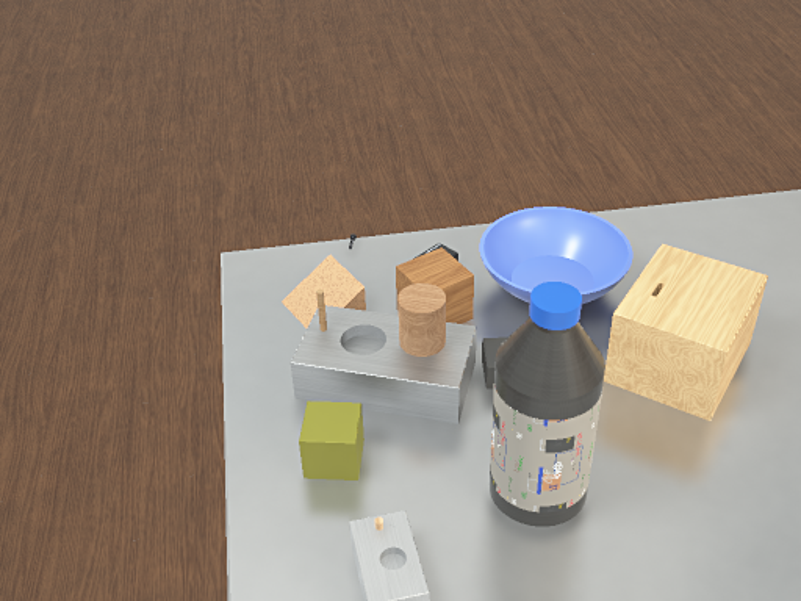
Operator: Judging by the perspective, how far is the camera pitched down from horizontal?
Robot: 39°
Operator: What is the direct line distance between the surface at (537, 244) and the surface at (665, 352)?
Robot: 8 in
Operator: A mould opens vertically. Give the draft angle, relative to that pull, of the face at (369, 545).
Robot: 90°
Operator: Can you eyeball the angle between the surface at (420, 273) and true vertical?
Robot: 90°
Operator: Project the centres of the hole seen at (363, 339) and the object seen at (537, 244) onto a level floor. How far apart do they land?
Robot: 8 in
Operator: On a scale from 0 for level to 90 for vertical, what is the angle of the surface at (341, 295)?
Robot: 29°
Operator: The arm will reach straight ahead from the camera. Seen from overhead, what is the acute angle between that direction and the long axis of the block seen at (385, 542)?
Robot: 12°
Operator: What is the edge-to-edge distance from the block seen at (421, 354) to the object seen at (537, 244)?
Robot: 2 in
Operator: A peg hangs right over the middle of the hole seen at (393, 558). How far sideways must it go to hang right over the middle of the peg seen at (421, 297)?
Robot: 8 in
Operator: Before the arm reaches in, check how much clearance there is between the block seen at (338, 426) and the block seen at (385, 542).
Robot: 2 in
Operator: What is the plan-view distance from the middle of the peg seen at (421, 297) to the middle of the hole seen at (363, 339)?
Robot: 2 in
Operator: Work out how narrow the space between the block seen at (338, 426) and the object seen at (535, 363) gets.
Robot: 4 in
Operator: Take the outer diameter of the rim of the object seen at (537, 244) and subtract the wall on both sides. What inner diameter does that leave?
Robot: 5 in
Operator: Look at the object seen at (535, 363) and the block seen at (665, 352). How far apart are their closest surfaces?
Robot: 4 in
